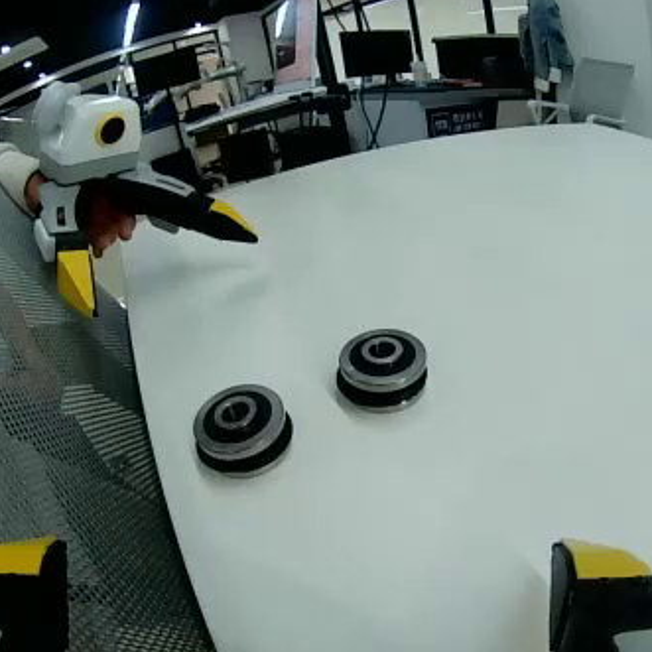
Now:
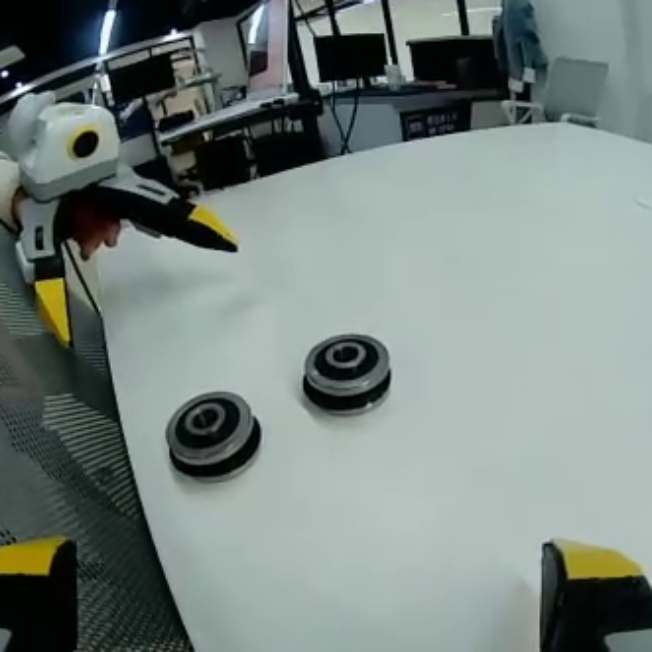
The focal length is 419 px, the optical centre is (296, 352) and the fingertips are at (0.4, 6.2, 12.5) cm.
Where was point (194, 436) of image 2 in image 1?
[222, 430]
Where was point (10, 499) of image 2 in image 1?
[27, 491]
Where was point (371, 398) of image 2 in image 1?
[406, 396]
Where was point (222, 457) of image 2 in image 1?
[252, 452]
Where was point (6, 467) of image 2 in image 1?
[20, 461]
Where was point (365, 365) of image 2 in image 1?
[402, 361]
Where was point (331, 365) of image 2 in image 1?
[367, 360]
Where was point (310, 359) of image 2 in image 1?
[344, 353]
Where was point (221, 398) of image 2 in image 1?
[252, 392]
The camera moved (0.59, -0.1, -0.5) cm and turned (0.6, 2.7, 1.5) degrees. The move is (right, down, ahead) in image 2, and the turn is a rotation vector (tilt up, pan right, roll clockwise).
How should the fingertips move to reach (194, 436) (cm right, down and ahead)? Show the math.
Match in image 1: (222, 430)
Lens distortion: small
Without the rotation = (222, 430) rotated by (-0.6, -2.7, -1.5) degrees = (203, 438)
Shift in x = 203 - 194 = 9 px, too small to triangulate
Depth ~ 17.9 cm
Right of the camera ~ -4.5 cm
Down from the camera ~ 3.7 cm
Offset = (right, down, depth) - fingertips = (-4.5, 3.7, 17.9) - (0.4, 6.2, 12.5) = (-4.9, -2.5, 5.4) cm
Between the fingers? no
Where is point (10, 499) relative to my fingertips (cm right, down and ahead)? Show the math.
Match in image 1: (27, 491)
Lens distortion: too large to triangulate
Depth ~ 14.1 cm
Right of the camera ~ -12.3 cm
Down from the camera ~ 6.3 cm
Offset = (right, down, depth) - fingertips = (-12.3, 6.3, 14.1) - (0.4, 6.2, 12.5) = (-12.7, 0.1, 1.6) cm
Between the fingers? no
